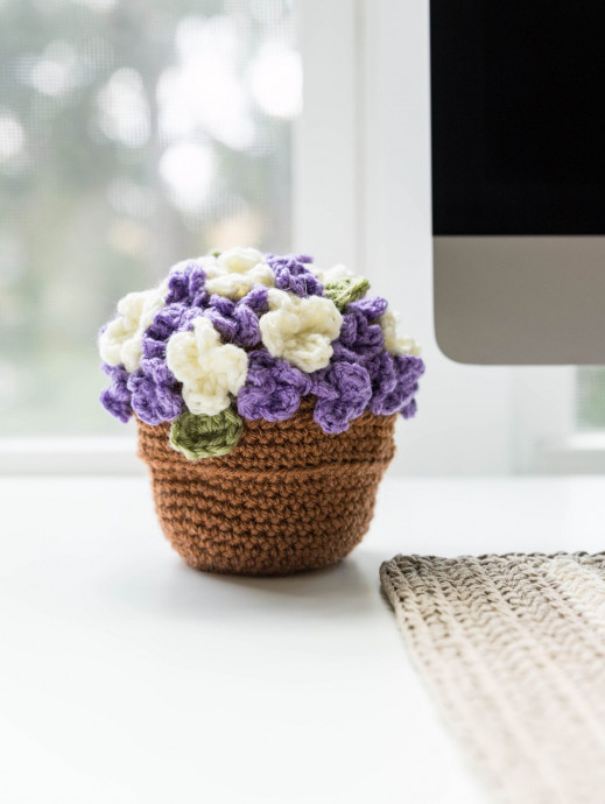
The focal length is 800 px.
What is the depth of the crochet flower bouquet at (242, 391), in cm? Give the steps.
Edges: (248, 247), (250, 576)
True span ~ 17.5 cm
Apparent span = sqrt((250 - 248)**2 + (576 - 247)**2) = 329 px
Distance from the camera = focal length * true span / apparent span = 800 * 17.5 / 329 = 42.6 cm
